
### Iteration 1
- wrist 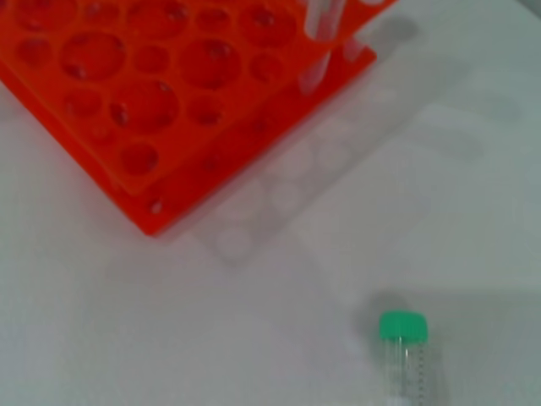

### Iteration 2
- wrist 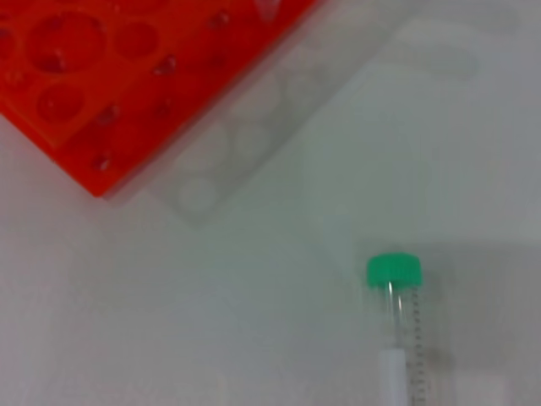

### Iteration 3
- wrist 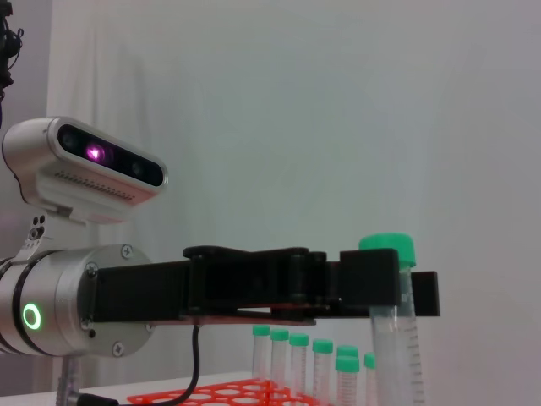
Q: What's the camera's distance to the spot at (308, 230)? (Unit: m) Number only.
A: 0.727
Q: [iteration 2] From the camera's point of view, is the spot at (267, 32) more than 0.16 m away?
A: Yep.
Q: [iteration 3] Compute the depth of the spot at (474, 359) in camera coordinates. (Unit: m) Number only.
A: 0.554
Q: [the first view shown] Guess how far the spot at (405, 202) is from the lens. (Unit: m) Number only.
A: 0.255
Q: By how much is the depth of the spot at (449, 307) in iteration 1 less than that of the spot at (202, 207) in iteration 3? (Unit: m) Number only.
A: 0.651
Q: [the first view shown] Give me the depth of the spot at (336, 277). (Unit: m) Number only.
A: 0.235
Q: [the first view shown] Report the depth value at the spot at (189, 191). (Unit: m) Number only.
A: 0.237
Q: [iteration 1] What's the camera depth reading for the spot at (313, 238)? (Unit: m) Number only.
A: 0.242
